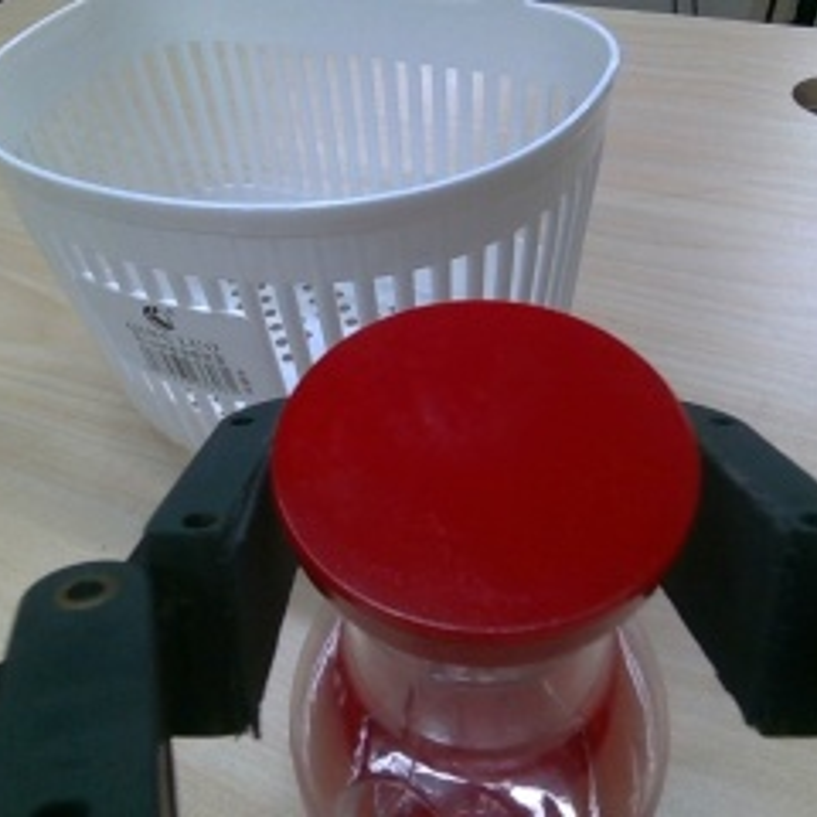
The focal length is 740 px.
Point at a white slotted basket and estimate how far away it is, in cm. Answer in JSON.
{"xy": [372, 280], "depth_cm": 14.9}
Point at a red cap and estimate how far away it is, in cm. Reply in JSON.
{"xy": [481, 464], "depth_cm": 7.3}
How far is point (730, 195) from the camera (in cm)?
30.7
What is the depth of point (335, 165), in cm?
25.7
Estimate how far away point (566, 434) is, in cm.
7.5
